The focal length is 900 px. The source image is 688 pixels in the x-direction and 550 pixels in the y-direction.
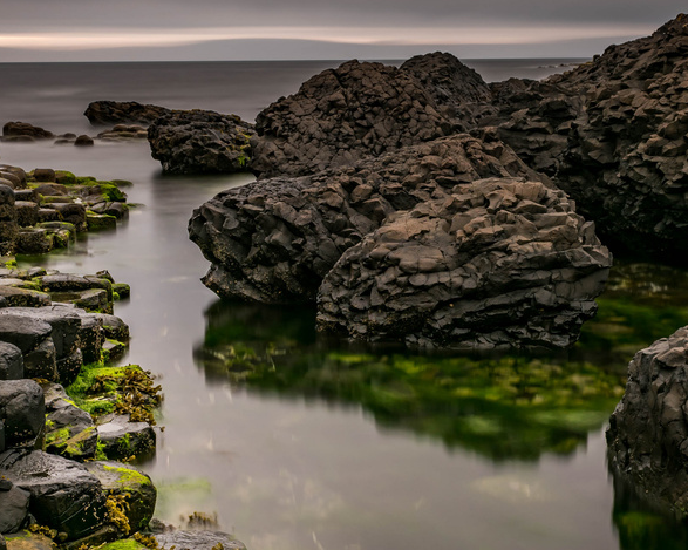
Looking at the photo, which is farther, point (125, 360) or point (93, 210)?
point (93, 210)

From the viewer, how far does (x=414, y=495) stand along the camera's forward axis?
8818mm

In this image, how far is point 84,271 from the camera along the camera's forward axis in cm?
1761

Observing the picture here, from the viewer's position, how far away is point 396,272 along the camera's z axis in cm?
1309

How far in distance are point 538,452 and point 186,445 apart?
3875 millimetres

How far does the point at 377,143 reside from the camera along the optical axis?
24653 mm

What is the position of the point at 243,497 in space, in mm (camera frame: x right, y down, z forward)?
(-990, 2189, 8792)

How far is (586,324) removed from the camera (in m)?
14.0

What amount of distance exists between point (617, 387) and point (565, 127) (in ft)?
37.7

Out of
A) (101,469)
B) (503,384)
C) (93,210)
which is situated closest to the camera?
(101,469)

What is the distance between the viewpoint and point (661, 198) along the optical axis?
1607 centimetres

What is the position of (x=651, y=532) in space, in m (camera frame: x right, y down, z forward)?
(2.71, 2.28, 7.93)

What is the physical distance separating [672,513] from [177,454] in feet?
16.5

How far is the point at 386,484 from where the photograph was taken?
9.08 metres

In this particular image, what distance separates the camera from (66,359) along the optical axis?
10951 millimetres

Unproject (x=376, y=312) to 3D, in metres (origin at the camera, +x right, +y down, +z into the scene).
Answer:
(0.47, 0.55, 13.06)

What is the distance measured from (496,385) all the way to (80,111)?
2603 inches

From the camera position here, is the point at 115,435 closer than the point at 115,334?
Yes

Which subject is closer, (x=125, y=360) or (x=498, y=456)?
(x=498, y=456)

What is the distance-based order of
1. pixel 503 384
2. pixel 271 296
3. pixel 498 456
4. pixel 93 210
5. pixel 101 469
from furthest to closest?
pixel 93 210, pixel 271 296, pixel 503 384, pixel 498 456, pixel 101 469

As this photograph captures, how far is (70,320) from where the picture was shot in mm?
11036

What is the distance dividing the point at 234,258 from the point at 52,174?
16.2 m

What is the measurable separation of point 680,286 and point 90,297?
10.1 metres
